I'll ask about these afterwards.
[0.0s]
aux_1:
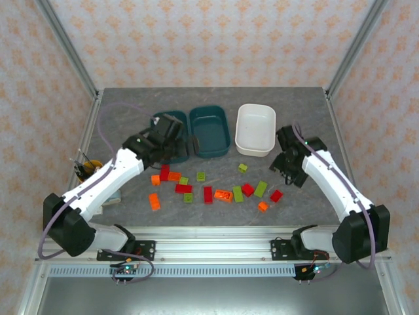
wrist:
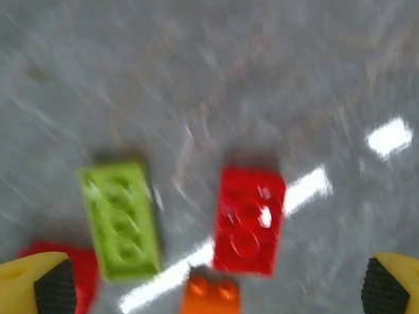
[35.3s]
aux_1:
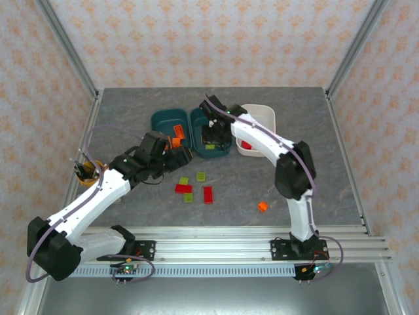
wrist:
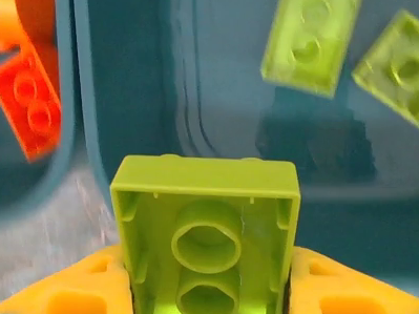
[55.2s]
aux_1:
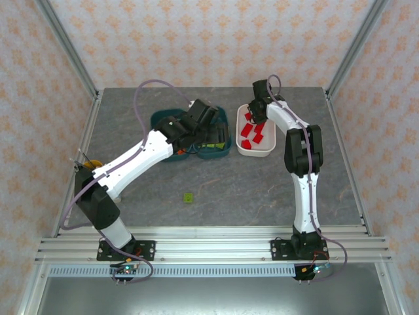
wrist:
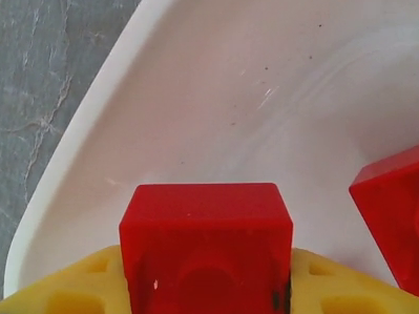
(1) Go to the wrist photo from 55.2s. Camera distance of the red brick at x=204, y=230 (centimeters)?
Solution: I'd estimate 7.6 cm.
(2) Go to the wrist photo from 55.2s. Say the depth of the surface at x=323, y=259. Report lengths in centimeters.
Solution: About 8.5 cm.
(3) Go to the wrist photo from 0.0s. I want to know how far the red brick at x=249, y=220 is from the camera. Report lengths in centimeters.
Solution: About 20.5 cm from the camera.
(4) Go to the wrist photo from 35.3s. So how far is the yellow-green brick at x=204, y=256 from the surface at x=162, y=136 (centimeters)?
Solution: Roughly 12.9 cm in a straight line.
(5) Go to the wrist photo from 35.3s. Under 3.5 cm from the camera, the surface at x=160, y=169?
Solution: No.
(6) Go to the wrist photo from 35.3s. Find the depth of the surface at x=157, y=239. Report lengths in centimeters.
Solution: It's about 7.7 cm away.
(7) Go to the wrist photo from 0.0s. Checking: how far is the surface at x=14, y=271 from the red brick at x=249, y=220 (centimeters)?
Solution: 13.6 cm or so.
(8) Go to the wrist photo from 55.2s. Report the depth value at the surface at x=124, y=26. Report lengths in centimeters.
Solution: The surface at x=124, y=26 sits about 15.3 cm away.
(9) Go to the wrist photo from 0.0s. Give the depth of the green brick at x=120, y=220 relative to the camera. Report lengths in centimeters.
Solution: I'd estimate 22.0 cm.
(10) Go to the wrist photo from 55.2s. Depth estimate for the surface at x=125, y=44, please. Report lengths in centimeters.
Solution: The depth is 15.5 cm.
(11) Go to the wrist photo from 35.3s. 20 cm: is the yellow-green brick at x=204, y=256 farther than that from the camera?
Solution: No.
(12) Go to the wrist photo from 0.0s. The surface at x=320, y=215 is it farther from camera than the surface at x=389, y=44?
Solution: Yes.
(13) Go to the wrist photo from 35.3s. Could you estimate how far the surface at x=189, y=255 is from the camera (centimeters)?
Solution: About 7.6 cm from the camera.
